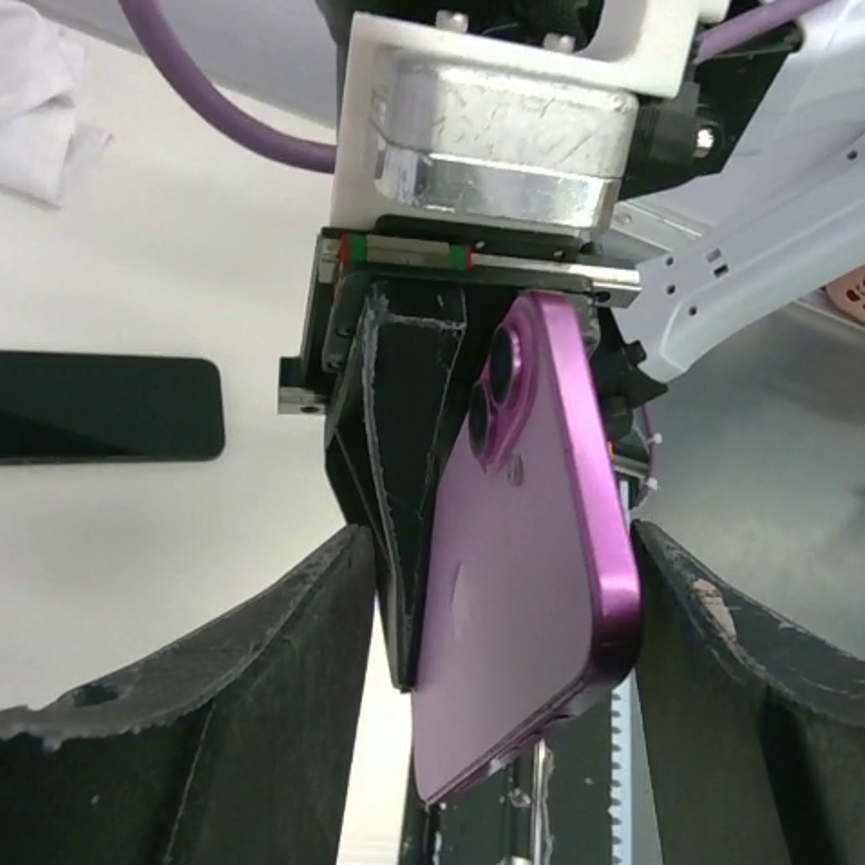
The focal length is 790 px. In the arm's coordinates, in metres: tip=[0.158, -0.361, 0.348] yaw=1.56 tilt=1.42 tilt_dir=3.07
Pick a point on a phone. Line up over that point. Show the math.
Phone: pixel (46, 408)
Where the gripper would land: (498, 534)
Gap right in the picture: about -0.153 m
Gap up in the picture: about 0.185 m
Picture right, in the arm's axes = (cos(yaw), sin(yaw)) = (cos(1.56), sin(1.56)) = (0.011, 1.000)
Picture up, in the arm's axes = (-sin(yaw), cos(yaw)) = (-1.000, 0.011)
Move = gap right * picture right + gap up * picture up = -0.153 * (0.011, 1.000) + 0.185 * (-1.000, 0.011) = (-0.187, -0.151) m
Target = tip + move = (0.158, -0.361) + (-0.187, -0.151) = (-0.029, -0.512) m
Length of the move = sqrt((-0.187)^2 + (-0.151)^2) = 0.240 m
Lined up already (within 0.02 m)? 0.240 >= 0.02, so no
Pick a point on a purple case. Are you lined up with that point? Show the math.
Purple case: pixel (561, 628)
Where the gripper would land: (498, 534)
Gap right in the picture: about 0.005 m
Gap up in the picture: about -0.022 m
Picture right, in the arm's axes = (cos(yaw), sin(yaw)) = (cos(1.56), sin(1.56)) = (0.011, 1.000)
Picture up, in the arm's axes = (-sin(yaw), cos(yaw)) = (-1.000, 0.011)
Move = gap right * picture right + gap up * picture up = 0.005 * (0.011, 1.000) + (-0.022) * (-1.000, 0.011) = (0.022, 0.005) m
Target = tip + move = (0.158, -0.361) + (0.022, 0.005) = (0.180, -0.356) m
Length of the move = sqrt(0.022^2 + 0.005^2) = 0.023 m
Lined up (within 0.02 m)? 0.023 >= 0.02, so no
